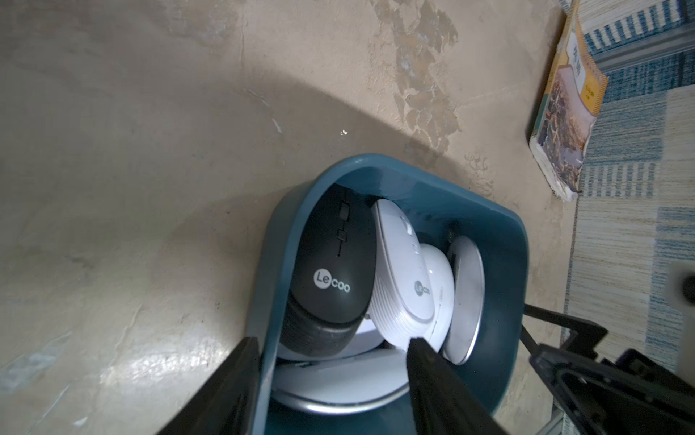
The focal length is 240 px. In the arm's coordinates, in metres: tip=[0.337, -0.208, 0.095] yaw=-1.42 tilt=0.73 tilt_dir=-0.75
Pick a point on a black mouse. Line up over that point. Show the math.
Black mouse: pixel (331, 286)
Spot straight below the gripper: (309, 325)
Error right in the image ~ 0.013 m
Error up in the image ~ 0.015 m
Image right, in the arm's axes = (cos(yaw), sin(yaw)) = (cos(-1.42), sin(-1.42)) = (0.150, -0.989)
Image up, in the arm's axes = (-sin(yaw), cos(yaw)) = (0.989, 0.150)
Move = error right * image right + error up * image up = 0.013 * (0.150, -0.989) + 0.015 * (0.989, 0.150) = (0.017, -0.011) m
New position = tip + move = (0.337, -0.208) + (0.017, -0.011) = (0.354, -0.219) m
Distance to move = sqrt(0.017**2 + (-0.011)**2) = 0.02025 m
Lined up to begin with (within 0.02 m)? 0.02025 >= 0.02, so no
